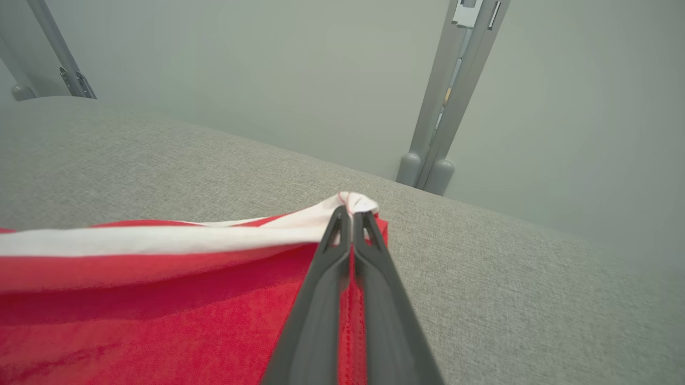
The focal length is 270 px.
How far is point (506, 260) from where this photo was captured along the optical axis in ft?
0.697

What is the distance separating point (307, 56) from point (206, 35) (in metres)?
0.220

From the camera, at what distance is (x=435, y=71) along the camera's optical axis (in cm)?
43.3

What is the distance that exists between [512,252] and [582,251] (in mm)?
73

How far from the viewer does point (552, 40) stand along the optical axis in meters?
0.357

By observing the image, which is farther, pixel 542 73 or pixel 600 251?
pixel 542 73

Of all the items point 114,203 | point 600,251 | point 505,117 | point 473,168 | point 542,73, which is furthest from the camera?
point 473,168

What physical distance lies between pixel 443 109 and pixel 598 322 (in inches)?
14.74

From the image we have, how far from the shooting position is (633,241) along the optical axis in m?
0.486

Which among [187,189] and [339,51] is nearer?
[187,189]

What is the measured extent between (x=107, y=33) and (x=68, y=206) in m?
0.644

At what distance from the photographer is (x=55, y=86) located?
756 millimetres

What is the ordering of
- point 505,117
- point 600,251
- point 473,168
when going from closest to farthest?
point 600,251 < point 505,117 < point 473,168

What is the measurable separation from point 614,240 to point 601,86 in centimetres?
32.4

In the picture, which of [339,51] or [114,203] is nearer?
[114,203]

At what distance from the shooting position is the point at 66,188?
0.711 ft

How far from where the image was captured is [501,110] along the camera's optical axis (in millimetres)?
435

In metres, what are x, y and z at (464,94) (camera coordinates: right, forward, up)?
(0.206, 0.440, 0.165)

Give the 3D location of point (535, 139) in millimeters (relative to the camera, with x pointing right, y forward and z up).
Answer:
(329, 444, 91)

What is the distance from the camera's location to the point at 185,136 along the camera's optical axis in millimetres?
305

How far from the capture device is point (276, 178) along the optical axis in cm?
26.1

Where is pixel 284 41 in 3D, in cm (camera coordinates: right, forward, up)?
(-10.5, 47.5, 27.6)

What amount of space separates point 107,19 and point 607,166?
3.448 feet
